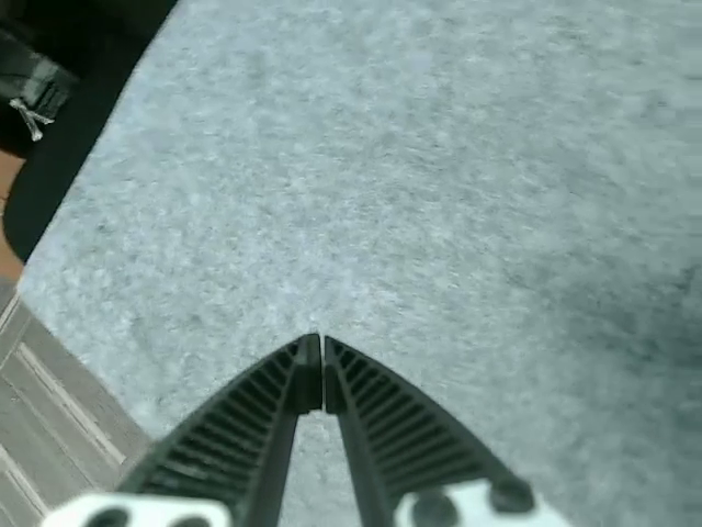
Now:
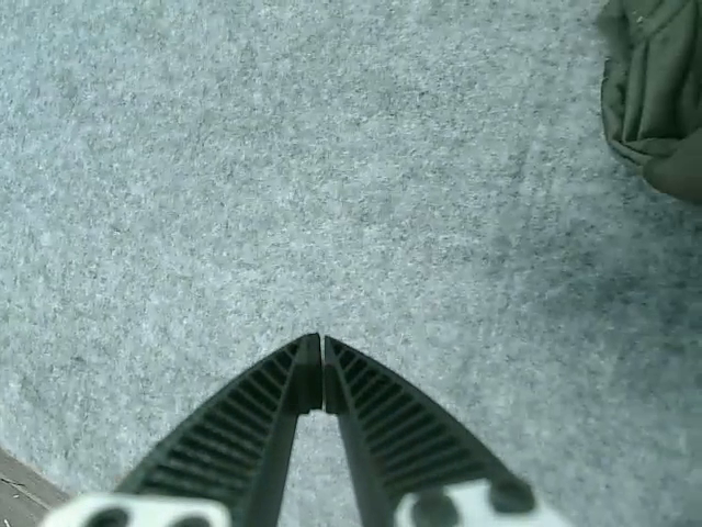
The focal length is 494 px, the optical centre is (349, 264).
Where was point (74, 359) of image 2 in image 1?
[191, 316]
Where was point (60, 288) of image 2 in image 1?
[196, 247]
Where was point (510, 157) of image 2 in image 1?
[680, 271]
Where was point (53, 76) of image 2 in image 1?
[244, 53]
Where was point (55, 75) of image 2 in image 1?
[247, 52]
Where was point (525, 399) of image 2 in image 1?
[631, 494]
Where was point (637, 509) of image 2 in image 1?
out of view
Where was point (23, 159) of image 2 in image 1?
[192, 119]
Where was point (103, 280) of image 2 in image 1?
[240, 254]
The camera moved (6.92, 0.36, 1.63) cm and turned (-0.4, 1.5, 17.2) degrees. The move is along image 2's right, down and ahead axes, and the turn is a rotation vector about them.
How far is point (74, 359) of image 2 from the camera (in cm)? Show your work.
In image 1: (191, 316)
Lens distortion: small
Without the rotation = (191, 316) rotated by (0.4, -1.5, -17.2) degrees = (199, 360)
Disparity in x = 199 - 74 = 125 px
Pixels from centre = 199 - 349 = -150 px
Depth = (focal length * move right - pixels from centre * move ahead) / disparity = (494 * 6.92 - (-150) * 1.63) / 125 = (3418.48 - (-244.5)) / 125 = 3662.98 / 125 = 29.3 cm
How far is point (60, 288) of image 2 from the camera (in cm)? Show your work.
In image 1: (196, 247)
Lens distortion: small
Without the rotation = (196, 247) rotated by (0.4, -1.5, -17.2) degrees = (183, 292)
Disparity in x = 183 - 60 = 123 px
Pixels from centre = 183 - 349 = -166 px
Depth = (focal length * move right - pixels from centre * move ahead) / disparity = (494 * 6.92 - (-166) * 1.63) / 123 = (3418.48 - (-270.58)) / 123 = 3689.06 / 123 = 30.0 cm
